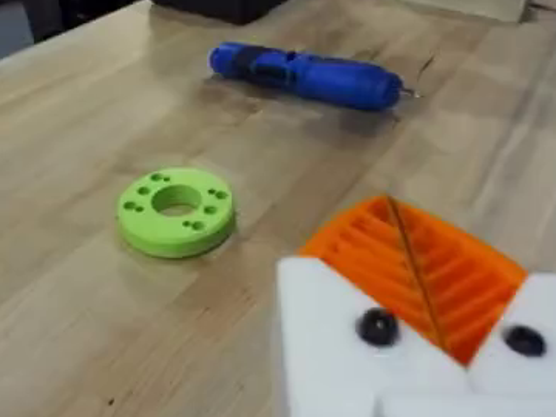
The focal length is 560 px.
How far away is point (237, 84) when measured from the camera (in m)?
0.614

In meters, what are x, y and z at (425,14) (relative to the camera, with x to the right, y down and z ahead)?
(0.206, -0.271, 0.791)

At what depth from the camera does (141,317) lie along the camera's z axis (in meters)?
0.362

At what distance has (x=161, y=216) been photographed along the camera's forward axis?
0.407 m

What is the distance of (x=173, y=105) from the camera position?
1.882 ft

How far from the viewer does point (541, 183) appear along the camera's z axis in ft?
1.624

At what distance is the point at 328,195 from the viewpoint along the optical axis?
46.9cm

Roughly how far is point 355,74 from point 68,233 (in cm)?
30.8

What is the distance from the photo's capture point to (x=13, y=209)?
438 millimetres

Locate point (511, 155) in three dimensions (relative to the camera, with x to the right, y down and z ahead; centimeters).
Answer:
(21.4, -4.9, 52.5)

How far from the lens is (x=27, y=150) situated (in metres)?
0.502

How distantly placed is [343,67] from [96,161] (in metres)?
0.256

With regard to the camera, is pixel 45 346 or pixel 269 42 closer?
pixel 45 346

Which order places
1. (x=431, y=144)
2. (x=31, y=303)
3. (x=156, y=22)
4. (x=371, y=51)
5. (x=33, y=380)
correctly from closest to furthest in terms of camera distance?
(x=33, y=380), (x=31, y=303), (x=431, y=144), (x=371, y=51), (x=156, y=22)

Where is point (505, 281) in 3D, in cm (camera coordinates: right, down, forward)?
(6.4, 2.1, 16.2)

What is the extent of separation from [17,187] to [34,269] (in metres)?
0.103

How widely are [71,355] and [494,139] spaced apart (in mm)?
421

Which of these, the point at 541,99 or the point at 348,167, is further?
the point at 541,99

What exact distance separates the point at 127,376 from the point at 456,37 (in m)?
0.604

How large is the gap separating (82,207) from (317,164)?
0.204 metres

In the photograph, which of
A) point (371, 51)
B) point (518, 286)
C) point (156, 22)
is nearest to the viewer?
point (518, 286)

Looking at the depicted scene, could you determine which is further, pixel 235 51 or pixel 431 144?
pixel 235 51

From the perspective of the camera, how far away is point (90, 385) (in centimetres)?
32.2
